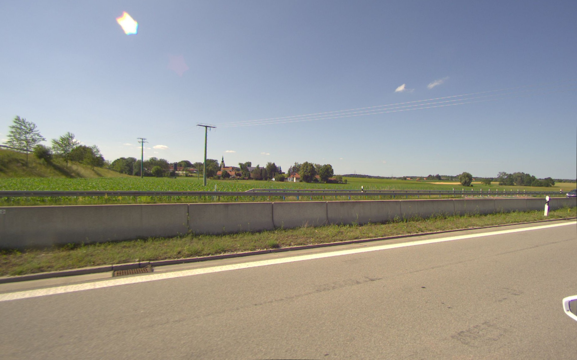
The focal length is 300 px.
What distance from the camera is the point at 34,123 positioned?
6288cm

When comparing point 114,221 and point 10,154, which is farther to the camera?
point 10,154

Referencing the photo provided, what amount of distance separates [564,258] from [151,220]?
9.04 meters

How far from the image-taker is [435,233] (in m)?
9.32

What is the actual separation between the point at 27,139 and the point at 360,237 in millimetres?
76484

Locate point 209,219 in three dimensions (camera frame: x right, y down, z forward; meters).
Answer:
(-2.08, 0.92, 7.53)

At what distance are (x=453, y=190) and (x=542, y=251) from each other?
32.4 metres

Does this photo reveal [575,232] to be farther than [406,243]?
Yes

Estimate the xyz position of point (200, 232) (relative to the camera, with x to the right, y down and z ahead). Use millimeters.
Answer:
(-2183, 1174, 7162)

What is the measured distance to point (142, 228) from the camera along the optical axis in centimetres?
669

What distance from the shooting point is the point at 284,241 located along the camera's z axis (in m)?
7.25

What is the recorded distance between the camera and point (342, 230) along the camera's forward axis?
8.58 meters

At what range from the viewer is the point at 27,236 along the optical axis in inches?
224

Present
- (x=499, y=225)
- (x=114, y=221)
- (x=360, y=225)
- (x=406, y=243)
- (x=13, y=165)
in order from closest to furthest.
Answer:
(x=114, y=221) < (x=406, y=243) < (x=360, y=225) < (x=499, y=225) < (x=13, y=165)

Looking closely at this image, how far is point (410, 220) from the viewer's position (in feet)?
34.9

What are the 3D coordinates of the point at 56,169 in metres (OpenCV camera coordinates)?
(-54.93, -2.73, 69.23)

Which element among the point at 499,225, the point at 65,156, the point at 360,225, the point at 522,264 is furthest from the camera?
the point at 65,156

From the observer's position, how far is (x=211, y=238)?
22.7ft

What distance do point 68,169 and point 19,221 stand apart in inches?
3449

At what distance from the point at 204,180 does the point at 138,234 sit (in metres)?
54.5

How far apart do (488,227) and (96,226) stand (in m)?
12.1

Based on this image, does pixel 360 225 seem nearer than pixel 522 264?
No

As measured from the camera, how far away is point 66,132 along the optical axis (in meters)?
77.2
